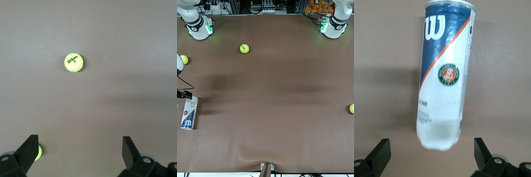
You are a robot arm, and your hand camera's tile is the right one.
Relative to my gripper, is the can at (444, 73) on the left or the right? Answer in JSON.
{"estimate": "right"}
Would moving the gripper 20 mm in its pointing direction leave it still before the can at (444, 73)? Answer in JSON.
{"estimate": true}
